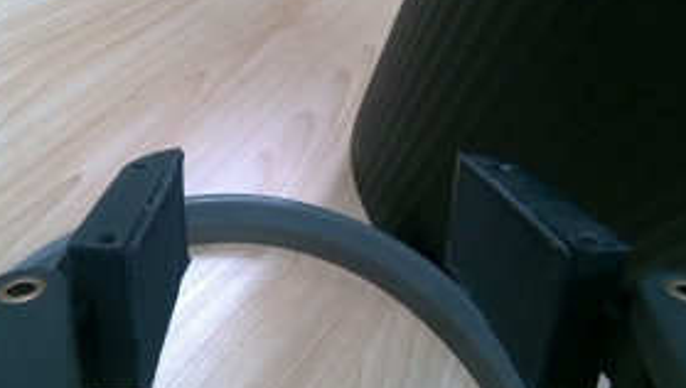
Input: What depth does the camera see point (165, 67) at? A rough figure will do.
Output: The camera is 29 centimetres from point (165, 67).
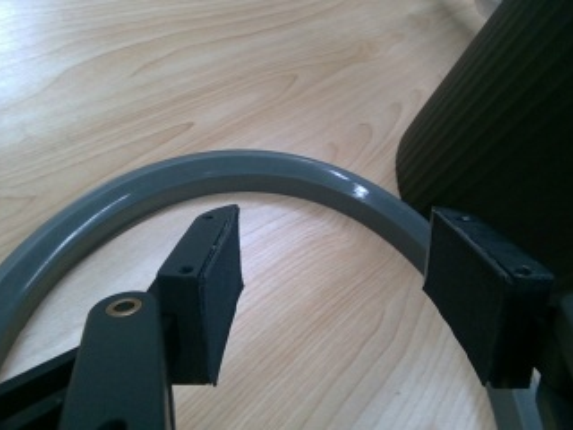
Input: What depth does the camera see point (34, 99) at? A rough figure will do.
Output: The camera is 21 centimetres from point (34, 99).
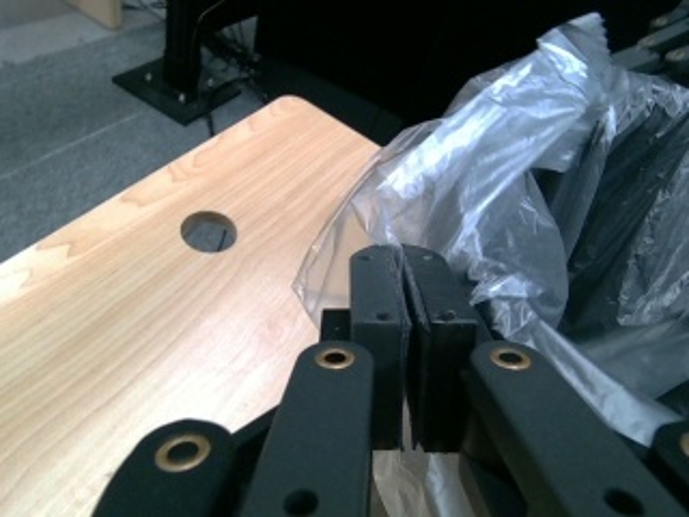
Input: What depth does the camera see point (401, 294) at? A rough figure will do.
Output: The camera is 9 centimetres from point (401, 294).
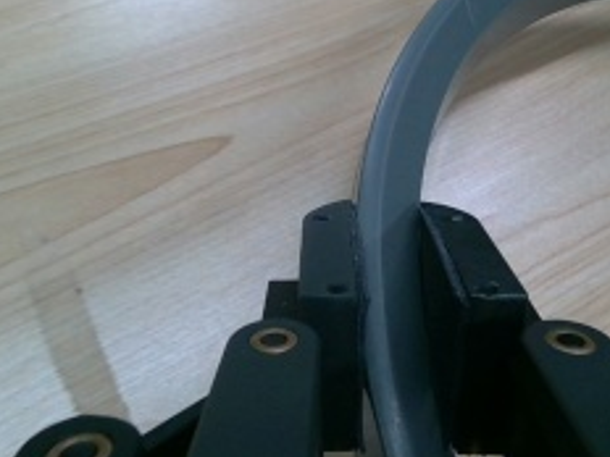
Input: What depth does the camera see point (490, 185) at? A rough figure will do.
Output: The camera is 16 centimetres from point (490, 185).
